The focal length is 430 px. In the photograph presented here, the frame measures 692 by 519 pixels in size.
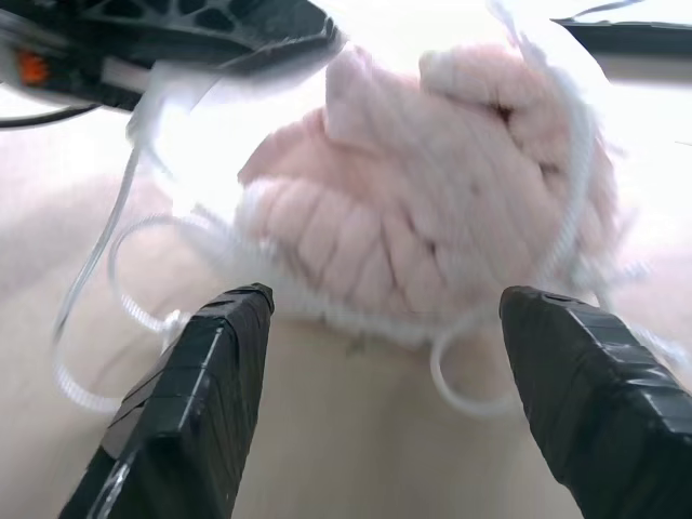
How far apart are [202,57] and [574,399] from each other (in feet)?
0.37

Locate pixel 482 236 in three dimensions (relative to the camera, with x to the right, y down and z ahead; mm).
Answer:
(38, -6, 113)

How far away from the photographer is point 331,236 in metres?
0.13

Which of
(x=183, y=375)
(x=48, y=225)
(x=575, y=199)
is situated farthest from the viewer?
(x=48, y=225)

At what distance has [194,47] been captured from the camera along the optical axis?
0.353 ft

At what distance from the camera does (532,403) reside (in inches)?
3.25

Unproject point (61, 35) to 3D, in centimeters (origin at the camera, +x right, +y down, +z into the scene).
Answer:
(-7.2, -5.7, 10.8)

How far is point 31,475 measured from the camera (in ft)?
0.45

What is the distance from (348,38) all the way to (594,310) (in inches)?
3.41

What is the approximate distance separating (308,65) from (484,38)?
0.04m

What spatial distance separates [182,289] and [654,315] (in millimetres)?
176

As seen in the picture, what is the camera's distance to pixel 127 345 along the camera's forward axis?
16.4cm

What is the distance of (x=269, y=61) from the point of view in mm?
109

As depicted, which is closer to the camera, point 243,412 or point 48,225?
point 243,412

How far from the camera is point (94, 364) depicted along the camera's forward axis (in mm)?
160

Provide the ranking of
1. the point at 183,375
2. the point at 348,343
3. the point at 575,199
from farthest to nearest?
the point at 348,343
the point at 575,199
the point at 183,375

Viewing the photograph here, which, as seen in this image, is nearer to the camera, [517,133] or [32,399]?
[517,133]

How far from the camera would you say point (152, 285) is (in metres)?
0.18

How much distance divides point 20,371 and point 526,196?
0.19 meters

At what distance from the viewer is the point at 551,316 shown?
0.08 m

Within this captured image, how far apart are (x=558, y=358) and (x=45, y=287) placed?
0.704 ft

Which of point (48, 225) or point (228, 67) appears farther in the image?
point (48, 225)

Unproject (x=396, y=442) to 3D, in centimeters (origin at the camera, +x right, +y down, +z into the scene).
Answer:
(1.6, 5.2, 12.0)
